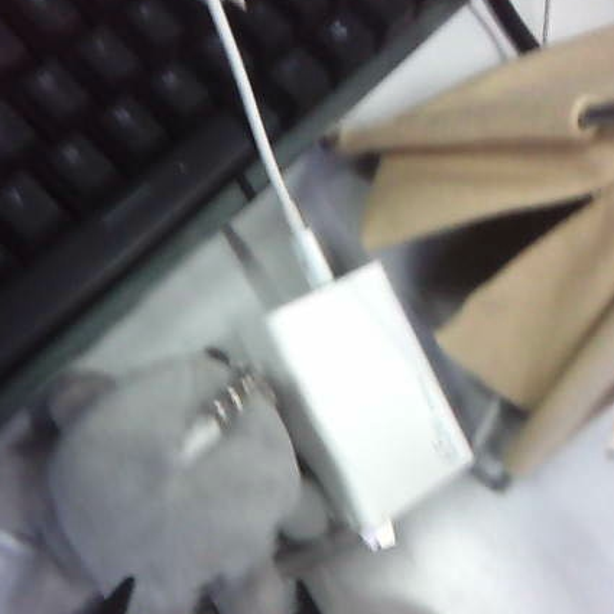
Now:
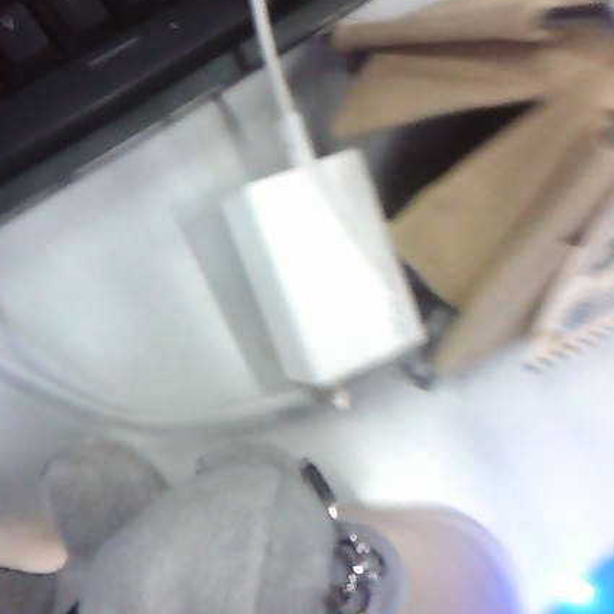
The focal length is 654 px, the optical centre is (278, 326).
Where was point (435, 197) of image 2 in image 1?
[486, 298]
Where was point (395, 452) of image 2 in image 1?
[481, 569]
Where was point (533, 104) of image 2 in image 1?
[589, 201]
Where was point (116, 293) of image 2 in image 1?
hidden
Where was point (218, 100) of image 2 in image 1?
[228, 230]
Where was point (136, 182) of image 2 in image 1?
[161, 326]
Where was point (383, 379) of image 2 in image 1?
[453, 488]
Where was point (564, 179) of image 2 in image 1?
out of view
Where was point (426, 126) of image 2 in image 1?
hidden
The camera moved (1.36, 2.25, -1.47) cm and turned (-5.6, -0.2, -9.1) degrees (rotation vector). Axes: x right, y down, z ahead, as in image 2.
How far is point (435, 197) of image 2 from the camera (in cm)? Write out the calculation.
Match in image 1: (486, 298)
Lens distortion: small
Without the rotation = (486, 298) rotated by (5.6, 0.2, 9.1) degrees = (497, 268)
Parallax in y = 268 - 197 = 71 px
Pixels from centre = 268 - 326 = -58 px
Depth = (focal length * move down - pixels from centre * move ahead) / parallax = (654 * 2.25 - (-58) * (-1.47)) / 71 = (1471.5 - 85.26) / 71 = 1386.24 / 71 = 19.5 cm
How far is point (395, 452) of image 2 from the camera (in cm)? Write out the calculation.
Match in image 1: (481, 569)
Lens distortion: small
Without the rotation = (481, 569) rotated by (5.6, 0.2, 9.1) degrees = (442, 527)
Parallax in y = 527 - 452 = 75 px
Pixels from centre = 527 - 326 = 201 px
Depth = (focal length * move down - pixels from centre * move ahead) / parallax = (654 * 2.25 - 201 * (-1.47)) / 75 = (1471.5 - (-295.47)) / 75 = 1766.97 / 75 = 23.6 cm
